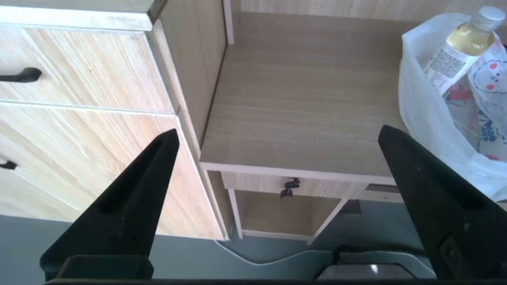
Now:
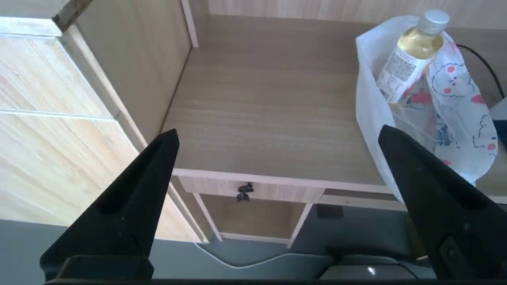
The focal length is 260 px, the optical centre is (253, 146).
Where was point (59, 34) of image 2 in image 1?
[150, 28]
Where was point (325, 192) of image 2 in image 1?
[367, 188]
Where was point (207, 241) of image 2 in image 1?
[228, 239]
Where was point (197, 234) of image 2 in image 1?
[221, 232]
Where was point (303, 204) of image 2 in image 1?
[338, 200]
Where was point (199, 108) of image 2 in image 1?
[242, 105]
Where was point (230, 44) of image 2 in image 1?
[265, 41]
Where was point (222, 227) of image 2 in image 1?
[245, 225]
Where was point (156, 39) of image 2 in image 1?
[206, 35]
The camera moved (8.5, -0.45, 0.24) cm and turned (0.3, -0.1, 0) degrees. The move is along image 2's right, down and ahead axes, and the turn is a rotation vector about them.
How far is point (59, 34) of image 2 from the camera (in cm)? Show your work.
Match in image 1: (150, 28)
Lens distortion: small
With the camera's turn undone = (150, 28) rotated by (-0.3, 0.1, 0) degrees = (151, 30)
Shift in x = 151 - 59 = 92 px
Pixels from centre = 151 - 253 = -102 px
Depth = (focal length * move right - pixels from centre * move ahead) / shift = (260 * 8.5 - (-102) * 0.24) / 92 = (2210 - (-24.48)) / 92 = 2234.48 / 92 = 24.3 cm
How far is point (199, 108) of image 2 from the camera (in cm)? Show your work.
Match in image 1: (242, 105)
Lens distortion: small
With the camera's turn undone = (242, 105) rotated by (-0.3, 0.1, 0) degrees = (242, 106)
Shift in x = 242 - 199 = 43 px
Pixels from centre = 242 - 253 = -11 px
Depth = (focal length * move right - pixels from centre * move ahead) / shift = (260 * 8.5 - (-11) * 0.24) / 43 = (2210 - (-2.64)) / 43 = 2212.64 / 43 = 51.5 cm
